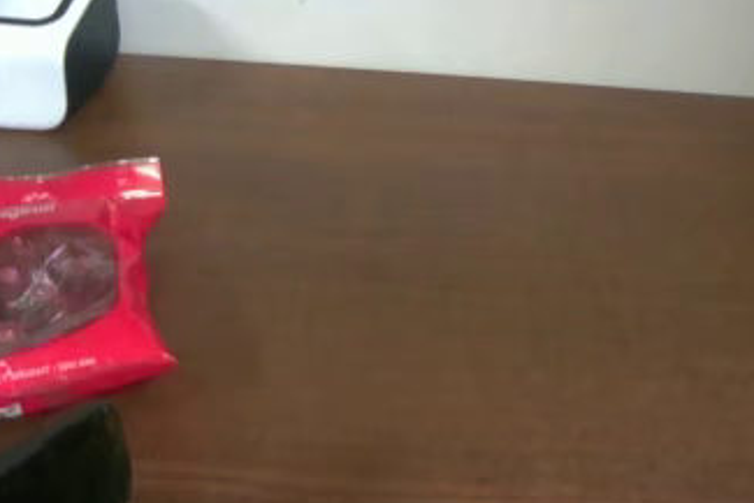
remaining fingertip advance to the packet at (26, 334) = 16.5 cm
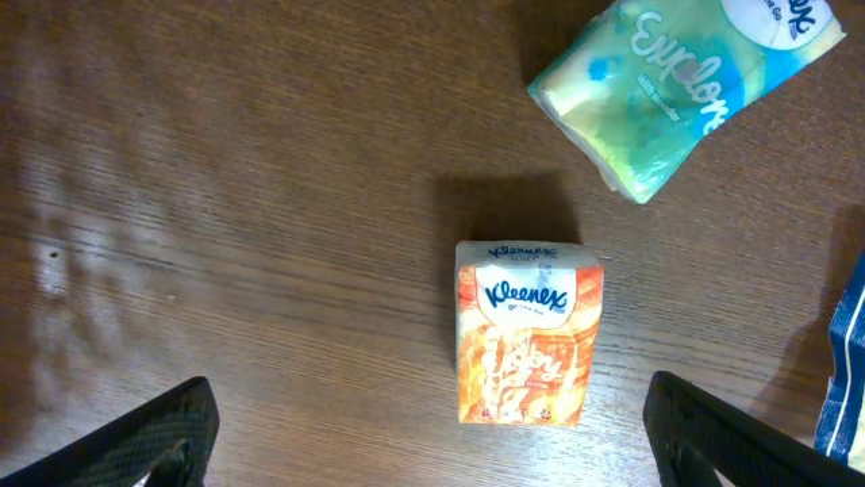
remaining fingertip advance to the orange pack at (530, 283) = 6.2 cm
